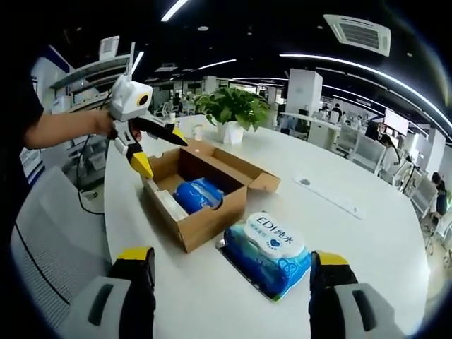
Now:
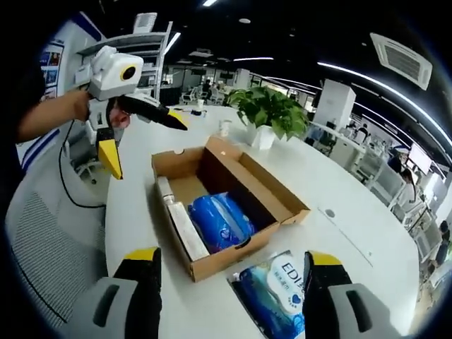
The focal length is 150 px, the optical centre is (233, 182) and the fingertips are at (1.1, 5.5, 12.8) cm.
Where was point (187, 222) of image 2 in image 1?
[172, 201]
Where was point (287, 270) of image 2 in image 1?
[262, 222]
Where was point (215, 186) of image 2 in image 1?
[194, 177]
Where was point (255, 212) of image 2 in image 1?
[228, 186]
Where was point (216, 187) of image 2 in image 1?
[195, 178]
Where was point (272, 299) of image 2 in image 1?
[253, 247]
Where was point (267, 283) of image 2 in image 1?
[244, 233]
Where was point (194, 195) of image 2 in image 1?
[177, 185]
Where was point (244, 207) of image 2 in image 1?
[218, 185]
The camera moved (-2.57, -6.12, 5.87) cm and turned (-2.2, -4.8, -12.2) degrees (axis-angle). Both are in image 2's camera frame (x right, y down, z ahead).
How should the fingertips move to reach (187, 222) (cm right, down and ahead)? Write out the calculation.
In image 1: (172, 201)
Lens distortion: small
Corrected for the turn = (172, 201) rotated by (2.2, 4.8, 12.2) degrees = (184, 183)
Shift in y = 183 − 222 = -39 px
Pixels from centre = 183 − 182 = 1 px
Depth = (focal length × move down − pixels from centre × move ahead) ÷ shift = (150 × (-6.12) − 1 × 5.87) ÷ (-39) = (-918 − 5.87) ÷ (-39) = -923.87 ÷ (-39) = 23.7 cm
Right of the camera ≈ -7.7 cm
Down from the camera ≈ 6.8 cm
From the fingertips = (right, down, depth) − fingertips = (-7.7, 6.8, 23.7) − (1.1, 5.5, 12.8) = (-8.8, 1.3, 10.9) cm
Between the fingers? no
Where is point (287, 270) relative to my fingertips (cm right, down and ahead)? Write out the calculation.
In image 1: (262, 222)
Lens distortion: too large to triangulate
Depth ≈ 18.3 cm
Right of the camera ≈ 8.1 cm
Down from the camera ≈ 13.1 cm
From the fingertips = (right, down, depth) − fingertips = (8.1, 13.1, 18.3) − (1.1, 5.5, 12.8) = (7.0, 7.6, 5.5) cm
Between the fingers? no
